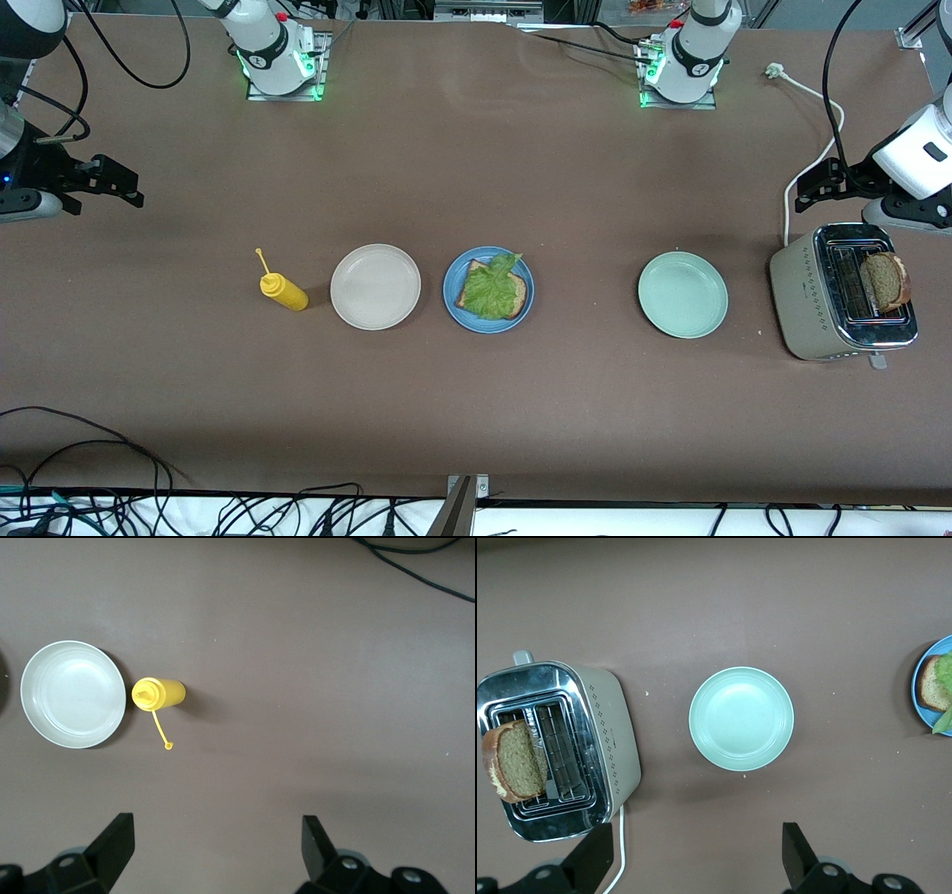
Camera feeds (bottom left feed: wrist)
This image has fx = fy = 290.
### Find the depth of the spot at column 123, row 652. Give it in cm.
About 54.1 cm from the camera.

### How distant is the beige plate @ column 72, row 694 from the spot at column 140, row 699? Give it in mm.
It comes to 228 mm.

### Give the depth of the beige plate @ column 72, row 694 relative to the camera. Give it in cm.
About 55.2 cm.

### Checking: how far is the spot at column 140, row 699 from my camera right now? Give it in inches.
About 16.2 in from the camera.

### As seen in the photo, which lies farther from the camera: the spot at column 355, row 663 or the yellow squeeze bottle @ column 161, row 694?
I think the spot at column 355, row 663.

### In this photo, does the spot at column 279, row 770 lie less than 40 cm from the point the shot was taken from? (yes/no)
No

